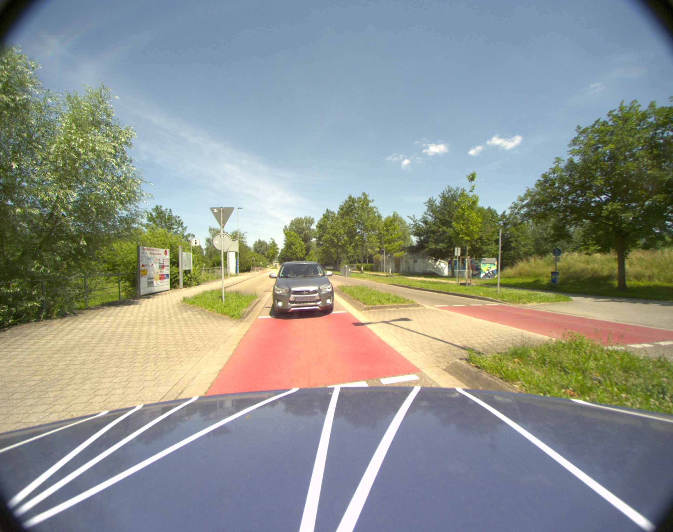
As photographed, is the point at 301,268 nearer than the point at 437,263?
Yes

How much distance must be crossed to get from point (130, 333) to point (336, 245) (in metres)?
45.8

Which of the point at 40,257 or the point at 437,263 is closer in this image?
the point at 40,257

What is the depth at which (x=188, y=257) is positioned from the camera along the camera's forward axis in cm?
1402

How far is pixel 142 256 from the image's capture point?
10011 millimetres

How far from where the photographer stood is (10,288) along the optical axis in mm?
5328

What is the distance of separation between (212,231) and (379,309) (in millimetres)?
75485

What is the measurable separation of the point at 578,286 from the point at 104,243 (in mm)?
25901

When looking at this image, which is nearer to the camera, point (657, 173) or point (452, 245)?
point (657, 173)

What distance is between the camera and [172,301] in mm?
9656

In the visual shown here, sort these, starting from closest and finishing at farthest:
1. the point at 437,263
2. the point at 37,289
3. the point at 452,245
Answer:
the point at 37,289
the point at 452,245
the point at 437,263

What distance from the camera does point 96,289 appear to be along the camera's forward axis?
27.3ft

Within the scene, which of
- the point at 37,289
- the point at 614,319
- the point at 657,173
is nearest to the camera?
the point at 37,289

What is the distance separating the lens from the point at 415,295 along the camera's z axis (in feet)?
39.6

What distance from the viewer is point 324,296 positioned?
263 inches

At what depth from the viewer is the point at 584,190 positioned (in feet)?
44.2

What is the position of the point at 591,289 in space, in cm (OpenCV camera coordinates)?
(1648, 135, 1534)

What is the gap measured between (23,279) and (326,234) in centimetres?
4266

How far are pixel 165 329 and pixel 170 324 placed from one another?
1.91 feet

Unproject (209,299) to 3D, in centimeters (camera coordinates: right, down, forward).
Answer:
(-522, 126, 958)

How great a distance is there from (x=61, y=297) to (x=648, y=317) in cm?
1700

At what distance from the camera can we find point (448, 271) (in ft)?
118

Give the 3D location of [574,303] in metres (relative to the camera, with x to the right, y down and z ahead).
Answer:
(10.61, 1.54, 10.60)
